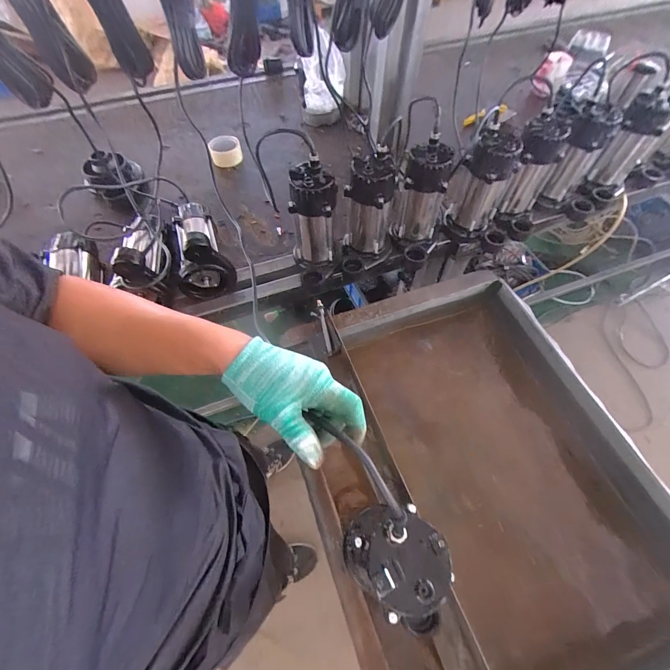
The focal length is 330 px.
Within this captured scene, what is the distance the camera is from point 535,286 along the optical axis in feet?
4.87

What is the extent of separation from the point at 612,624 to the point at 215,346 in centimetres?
81.3

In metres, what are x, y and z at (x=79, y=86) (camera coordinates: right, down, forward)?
(-0.446, -0.433, 0.580)

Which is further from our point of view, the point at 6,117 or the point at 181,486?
the point at 6,117

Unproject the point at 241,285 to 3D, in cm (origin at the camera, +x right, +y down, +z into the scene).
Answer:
(-21.5, -11.5, 76.9)

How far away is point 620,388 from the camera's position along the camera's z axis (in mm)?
1449

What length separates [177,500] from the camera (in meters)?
0.32

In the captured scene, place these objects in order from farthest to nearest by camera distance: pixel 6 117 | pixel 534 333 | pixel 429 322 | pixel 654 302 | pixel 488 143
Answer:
pixel 654 302 → pixel 6 117 → pixel 429 322 → pixel 534 333 → pixel 488 143

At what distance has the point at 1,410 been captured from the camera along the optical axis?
18.4cm

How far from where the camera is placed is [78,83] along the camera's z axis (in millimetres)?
578

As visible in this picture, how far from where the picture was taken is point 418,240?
2.609ft

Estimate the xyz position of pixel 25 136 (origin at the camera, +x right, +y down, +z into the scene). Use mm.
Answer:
(-960, -616, 1032)

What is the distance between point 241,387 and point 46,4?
2.189 ft

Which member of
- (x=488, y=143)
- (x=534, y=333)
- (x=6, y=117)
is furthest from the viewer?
(x=6, y=117)

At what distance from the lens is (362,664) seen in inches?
18.21

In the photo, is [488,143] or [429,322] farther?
[429,322]

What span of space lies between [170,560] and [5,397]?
19.2cm

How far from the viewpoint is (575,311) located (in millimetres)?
1588

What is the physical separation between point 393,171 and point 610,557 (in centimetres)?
83.1

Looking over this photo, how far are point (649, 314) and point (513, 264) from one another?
2.138 feet

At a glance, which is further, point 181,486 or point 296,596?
point 296,596

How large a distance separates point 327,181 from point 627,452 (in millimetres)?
762

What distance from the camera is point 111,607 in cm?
21.9
